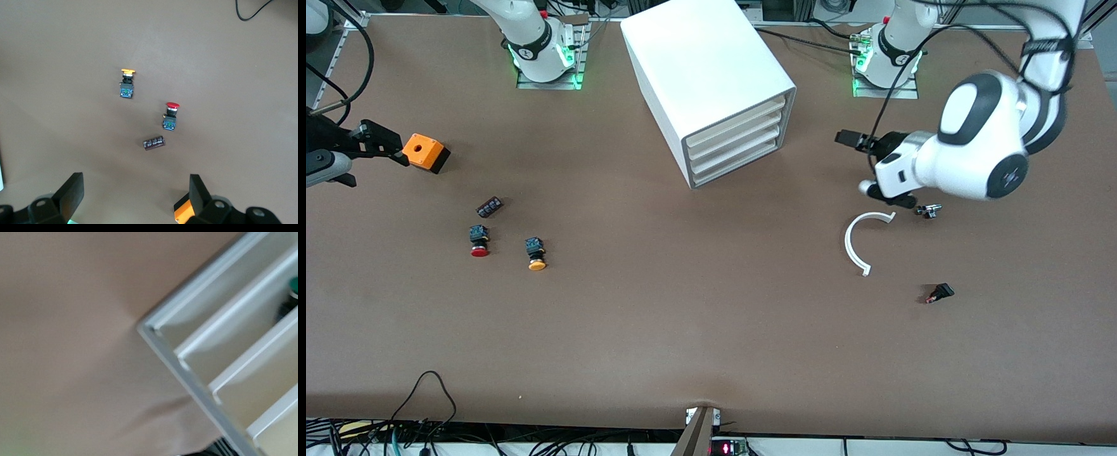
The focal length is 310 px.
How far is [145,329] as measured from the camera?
433 mm

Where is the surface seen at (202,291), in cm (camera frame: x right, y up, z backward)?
(7.4, 7.3, -43.3)

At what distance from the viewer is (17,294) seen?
0.35 m

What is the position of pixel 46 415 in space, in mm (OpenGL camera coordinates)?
(-156, -109, -477)

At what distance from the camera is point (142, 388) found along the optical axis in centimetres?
54.3

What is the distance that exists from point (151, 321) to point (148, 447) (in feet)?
1.15

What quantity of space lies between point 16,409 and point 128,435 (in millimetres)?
241

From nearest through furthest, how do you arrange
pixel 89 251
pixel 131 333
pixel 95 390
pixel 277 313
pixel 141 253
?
pixel 89 251 < pixel 141 253 < pixel 277 313 < pixel 131 333 < pixel 95 390

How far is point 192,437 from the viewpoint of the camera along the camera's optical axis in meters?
0.74

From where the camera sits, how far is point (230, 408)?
1.093 ft

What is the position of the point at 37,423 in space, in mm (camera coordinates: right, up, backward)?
(-171, -122, -479)

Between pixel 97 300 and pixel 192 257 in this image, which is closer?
pixel 97 300

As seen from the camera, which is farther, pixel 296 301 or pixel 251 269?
pixel 251 269

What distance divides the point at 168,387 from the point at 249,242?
284 millimetres

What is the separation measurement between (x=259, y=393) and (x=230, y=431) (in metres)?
0.05

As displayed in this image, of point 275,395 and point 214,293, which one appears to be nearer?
point 275,395

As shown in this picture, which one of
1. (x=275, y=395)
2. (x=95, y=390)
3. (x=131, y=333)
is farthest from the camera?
(x=95, y=390)

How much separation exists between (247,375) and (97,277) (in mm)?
209

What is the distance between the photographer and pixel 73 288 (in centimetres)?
37.2

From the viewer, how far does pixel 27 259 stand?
328mm

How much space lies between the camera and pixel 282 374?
0.33 meters

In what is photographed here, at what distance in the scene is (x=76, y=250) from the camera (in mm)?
346

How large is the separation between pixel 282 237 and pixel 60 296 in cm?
31.0
